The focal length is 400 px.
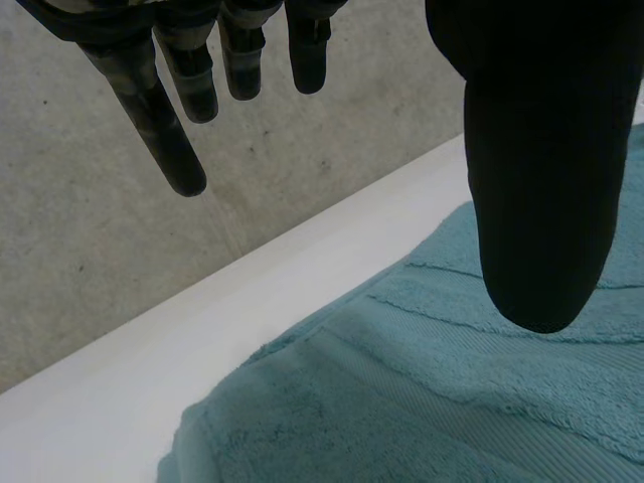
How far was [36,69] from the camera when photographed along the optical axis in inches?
20.44

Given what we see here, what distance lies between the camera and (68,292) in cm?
55.3

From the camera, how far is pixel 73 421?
1.297 feet

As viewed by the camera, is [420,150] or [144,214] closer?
[144,214]

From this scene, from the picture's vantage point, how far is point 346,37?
728 mm

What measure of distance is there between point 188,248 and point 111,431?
309mm

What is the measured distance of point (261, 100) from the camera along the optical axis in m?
0.661

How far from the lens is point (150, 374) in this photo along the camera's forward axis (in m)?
0.434

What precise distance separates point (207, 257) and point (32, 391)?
0.284 m

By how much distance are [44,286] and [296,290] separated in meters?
0.354

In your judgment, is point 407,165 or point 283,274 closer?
point 283,274

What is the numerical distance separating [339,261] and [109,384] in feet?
1.006

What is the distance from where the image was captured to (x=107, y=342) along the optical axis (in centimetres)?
55.0

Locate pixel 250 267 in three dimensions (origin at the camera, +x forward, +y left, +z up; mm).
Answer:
(607, 112, -34)

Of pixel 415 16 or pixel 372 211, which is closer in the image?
pixel 372 211

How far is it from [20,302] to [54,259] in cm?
7.0

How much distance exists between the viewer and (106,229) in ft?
1.868

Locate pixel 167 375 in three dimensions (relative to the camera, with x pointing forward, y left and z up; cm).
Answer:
(42.2, 16.7, -14.1)

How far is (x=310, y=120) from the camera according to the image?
2.316 ft

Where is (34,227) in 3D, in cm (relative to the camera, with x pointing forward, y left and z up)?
(52.9, 39.0, 2.3)

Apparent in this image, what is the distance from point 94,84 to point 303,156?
0.333 metres
